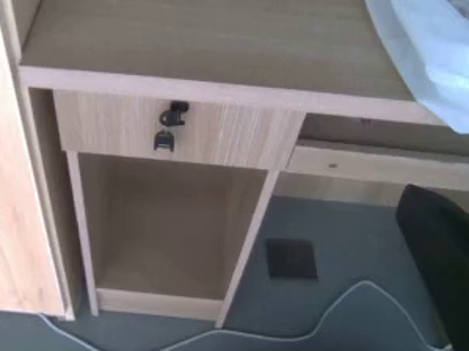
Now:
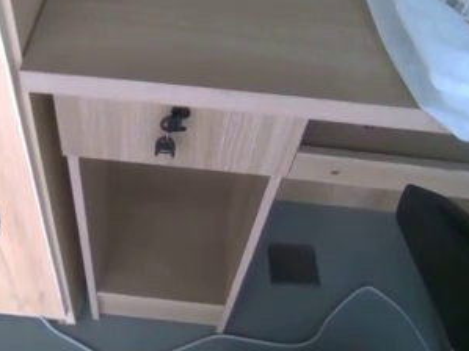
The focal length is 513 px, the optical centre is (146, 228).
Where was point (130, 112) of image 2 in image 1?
[129, 106]
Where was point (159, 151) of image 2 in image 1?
[158, 145]
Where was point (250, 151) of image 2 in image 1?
[248, 145]
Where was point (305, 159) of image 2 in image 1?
[303, 152]
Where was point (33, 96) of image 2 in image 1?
[33, 91]
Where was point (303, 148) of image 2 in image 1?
[301, 141]
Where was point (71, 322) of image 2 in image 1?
[70, 318]
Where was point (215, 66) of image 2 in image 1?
[213, 60]
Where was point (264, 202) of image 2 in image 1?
[262, 197]
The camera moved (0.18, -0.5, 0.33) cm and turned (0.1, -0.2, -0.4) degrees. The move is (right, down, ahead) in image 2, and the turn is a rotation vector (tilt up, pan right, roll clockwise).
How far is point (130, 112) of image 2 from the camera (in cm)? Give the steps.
Same point in image 1: (129, 106)
Lens distortion: small
Without the rotation = (129, 106) rotated by (-0.1, 0.2, 0.4) degrees = (132, 107)
Parallax in y = 107 - 112 = -5 px, too small to triangulate
Estimated depth ~ 49.9 cm
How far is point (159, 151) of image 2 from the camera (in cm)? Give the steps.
Same point in image 1: (158, 145)
Lens distortion: small
Without the rotation = (158, 145) rotated by (-0.1, 0.2, 0.4) degrees = (160, 146)
Parallax in y = 146 - 151 = -5 px, too small to triangulate
Estimated depth ~ 51.1 cm
